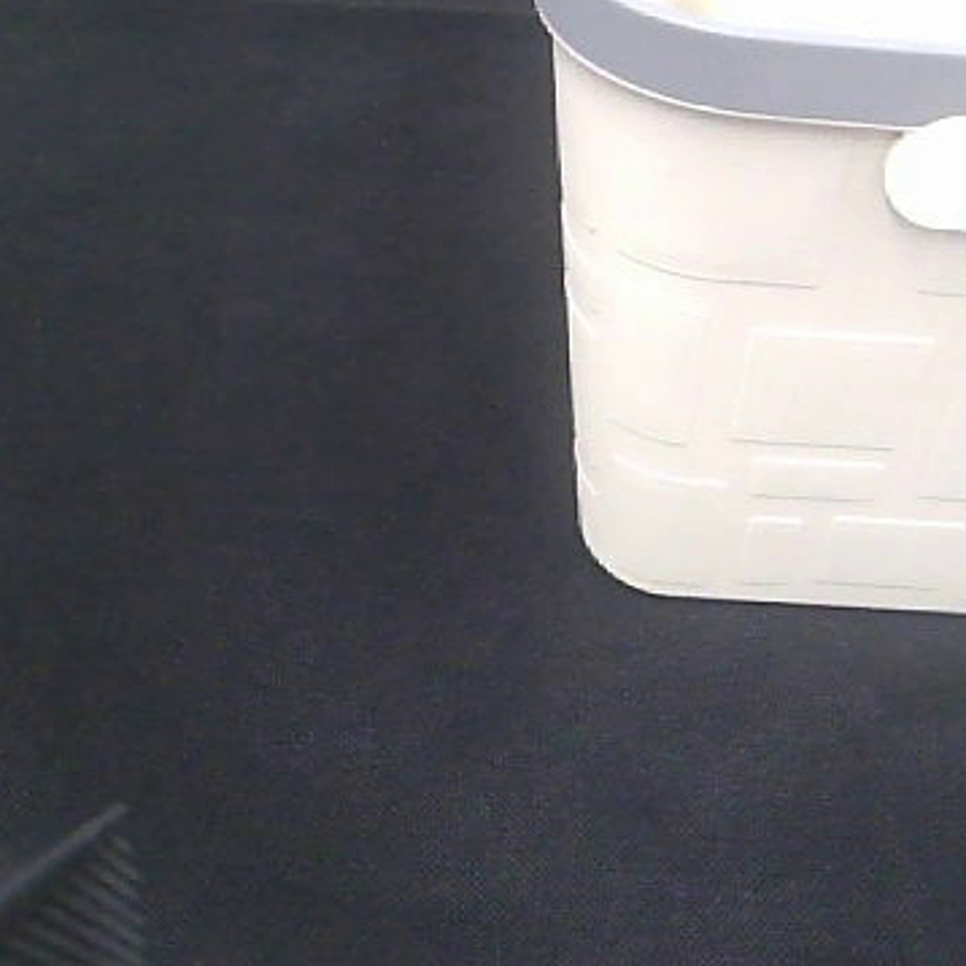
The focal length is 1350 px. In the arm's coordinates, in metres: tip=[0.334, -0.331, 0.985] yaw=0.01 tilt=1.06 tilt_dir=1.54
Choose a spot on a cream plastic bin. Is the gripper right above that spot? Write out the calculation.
Cream plastic bin: at (959, 384)
Where the gripper would land: below the image
Gap right in the image: about 0.091 m
Gap up in the image: about 0.199 m
Image right, in the arm's axes = (cos(yaw), sin(yaw)) = (cos(0.01), sin(0.01)) = (1.000, 0.010)
Image up, in the arm's axes = (-sin(yaw), cos(yaw)) = (-0.010, 1.000)
Move = gap right * image right + gap up * image up = 0.091 * (1.000, 0.010) + 0.199 * (-0.010, 1.000) = (0.089, 0.200) m
Target = tip + move = (0.334, -0.331) + (0.089, 0.200) = (0.423, -0.131) m
Distance to move = sqrt(0.089^2 + 0.200^2) = 0.219 m
Lined up (within 0.02 m)? 0.219 >= 0.02, so no
